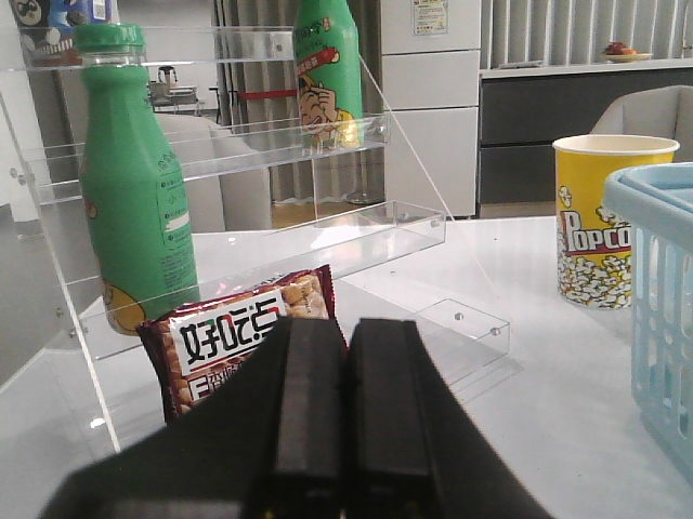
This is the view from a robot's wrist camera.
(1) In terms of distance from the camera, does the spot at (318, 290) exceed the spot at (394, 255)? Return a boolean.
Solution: false
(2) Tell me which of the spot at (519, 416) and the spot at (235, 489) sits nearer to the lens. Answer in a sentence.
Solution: Of the spot at (519, 416) and the spot at (235, 489), nearest the camera position is the spot at (235, 489).
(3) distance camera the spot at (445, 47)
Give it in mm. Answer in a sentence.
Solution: The spot at (445, 47) is at a depth of 3148 millimetres.
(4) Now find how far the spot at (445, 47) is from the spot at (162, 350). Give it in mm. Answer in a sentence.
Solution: The vector from the spot at (162, 350) to the spot at (445, 47) has a length of 3134 millimetres.
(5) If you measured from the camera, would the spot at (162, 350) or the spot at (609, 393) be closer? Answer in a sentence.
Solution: Of the spot at (162, 350) and the spot at (609, 393), the one in front from the camera's view is the spot at (162, 350).
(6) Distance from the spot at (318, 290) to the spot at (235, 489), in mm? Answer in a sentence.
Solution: The estimated distance from the spot at (318, 290) to the spot at (235, 489) is 335 millimetres.
